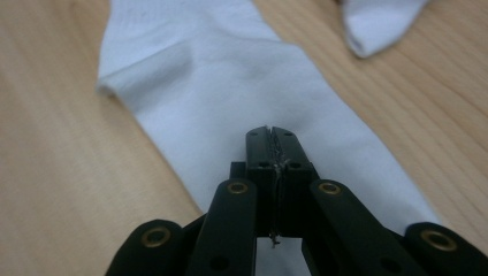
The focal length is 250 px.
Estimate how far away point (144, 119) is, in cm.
11.7
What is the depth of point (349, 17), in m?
0.127
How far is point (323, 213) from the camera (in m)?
0.062
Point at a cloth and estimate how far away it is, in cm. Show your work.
Location: (208, 79)
Edges: (187, 187), (318, 74)
Size in the image = √((318 - 187)² + (187 - 74)²) = 173 px
True size ≈ 8.4 cm
Distance = focal length × true size / size in the image = 250 × 8.4 / 173 = 12.1 cm
